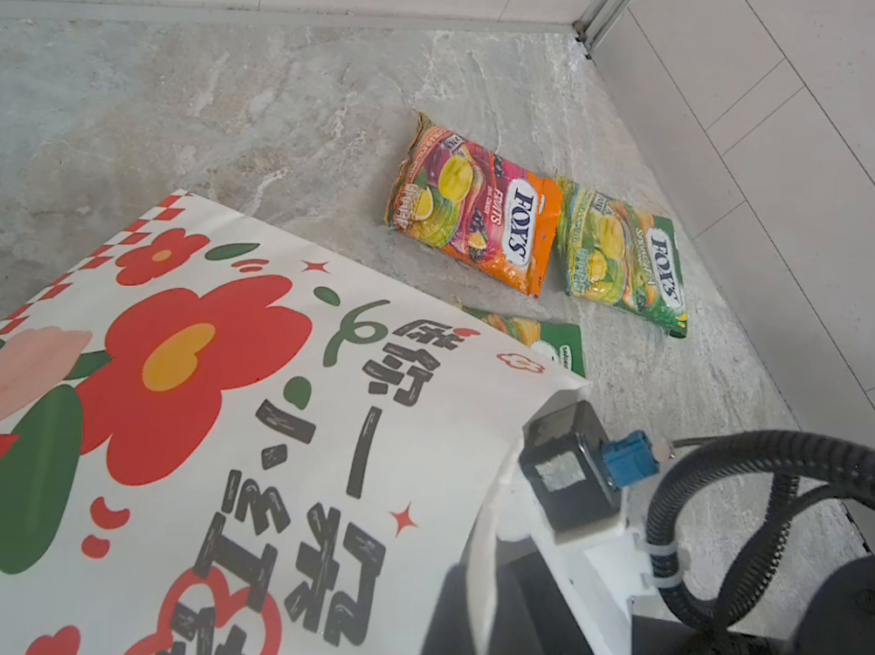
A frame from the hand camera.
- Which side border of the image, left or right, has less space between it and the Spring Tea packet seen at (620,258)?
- right
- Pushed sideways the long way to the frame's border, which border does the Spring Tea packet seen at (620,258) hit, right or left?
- left
